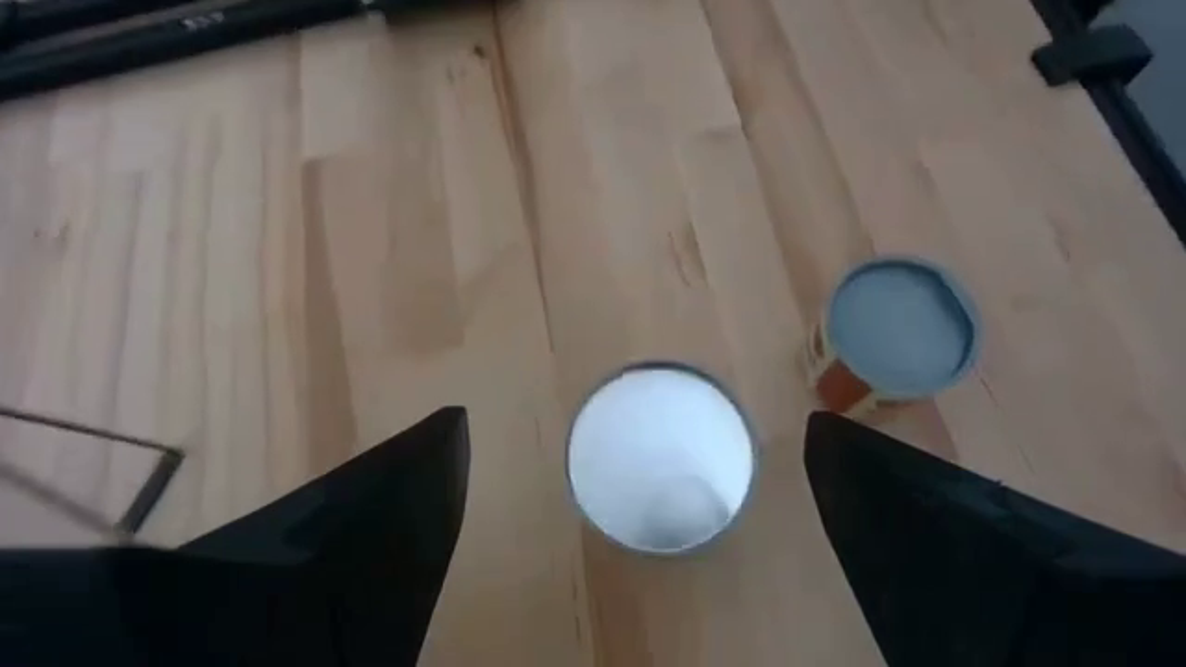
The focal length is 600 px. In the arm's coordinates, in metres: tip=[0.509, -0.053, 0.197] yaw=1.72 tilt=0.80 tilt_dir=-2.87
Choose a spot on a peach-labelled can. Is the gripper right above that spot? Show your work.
Peach-labelled can: at (892, 352)
Going straight down, the gripper lands at: (668, 521)
Offset right in the image: about 0.099 m
Offset up in the image: about 0.074 m
Image right, in the arm's axes = (cos(yaw), sin(yaw)) = (cos(1.72), sin(1.72)) = (-0.149, 0.989)
Image up, in the arm's axes = (-sin(yaw), cos(yaw)) = (-0.989, -0.149)
Move = offset right * image right + offset up * image up = 0.099 * (-0.149, 0.989) + 0.074 * (-0.989, -0.149) = (-0.088, 0.087) m
Target = tip + move = (0.509, -0.053) + (-0.088, 0.087) = (0.421, 0.034) m
Length of the move = sqrt((-0.088)^2 + 0.087^2) = 0.124 m
Lined up (within 0.02 m)? 0.124 >= 0.02, so no
